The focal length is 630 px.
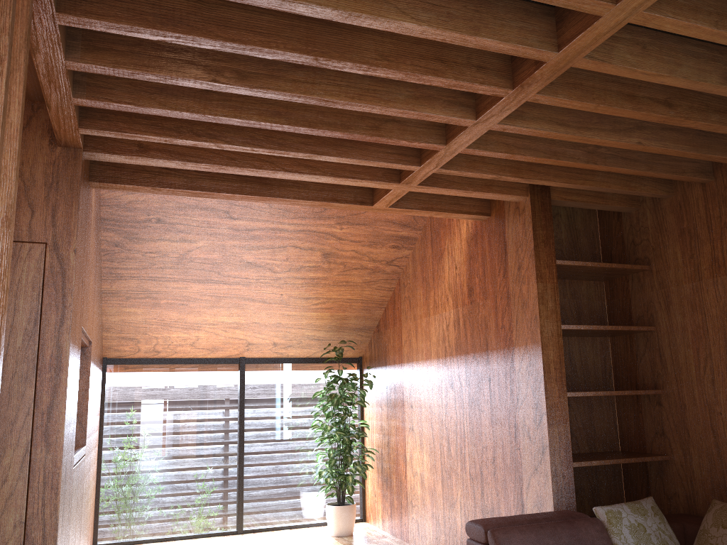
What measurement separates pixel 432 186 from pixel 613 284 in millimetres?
1559

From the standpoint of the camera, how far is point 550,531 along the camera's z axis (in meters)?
2.94

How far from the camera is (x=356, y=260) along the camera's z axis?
517 cm

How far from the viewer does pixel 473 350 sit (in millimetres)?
4211

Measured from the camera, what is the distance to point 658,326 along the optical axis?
12.5 ft

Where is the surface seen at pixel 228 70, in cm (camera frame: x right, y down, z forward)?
(-53, -75, 230)

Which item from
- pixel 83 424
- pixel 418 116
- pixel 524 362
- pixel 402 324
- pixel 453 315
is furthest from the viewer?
pixel 402 324

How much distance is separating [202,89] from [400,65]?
0.85 metres

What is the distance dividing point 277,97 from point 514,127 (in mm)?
1030

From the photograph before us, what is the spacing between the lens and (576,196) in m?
3.82

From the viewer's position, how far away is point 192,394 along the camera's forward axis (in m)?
5.68

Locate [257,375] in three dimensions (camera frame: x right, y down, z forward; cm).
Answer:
(-109, 94, 591)

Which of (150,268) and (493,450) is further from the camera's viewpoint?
(150,268)

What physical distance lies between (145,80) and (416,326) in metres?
3.27

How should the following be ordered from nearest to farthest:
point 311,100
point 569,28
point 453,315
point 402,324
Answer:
1. point 569,28
2. point 311,100
3. point 453,315
4. point 402,324

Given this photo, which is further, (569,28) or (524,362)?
(524,362)

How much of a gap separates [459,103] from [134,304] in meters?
3.43

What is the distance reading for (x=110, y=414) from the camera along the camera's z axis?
17.8ft

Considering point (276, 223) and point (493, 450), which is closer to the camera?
point (493, 450)

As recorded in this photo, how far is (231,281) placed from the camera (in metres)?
5.06

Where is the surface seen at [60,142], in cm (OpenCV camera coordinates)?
(-137, -58, 276)

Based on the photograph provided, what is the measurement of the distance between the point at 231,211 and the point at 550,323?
234 cm

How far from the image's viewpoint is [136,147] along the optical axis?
116 inches
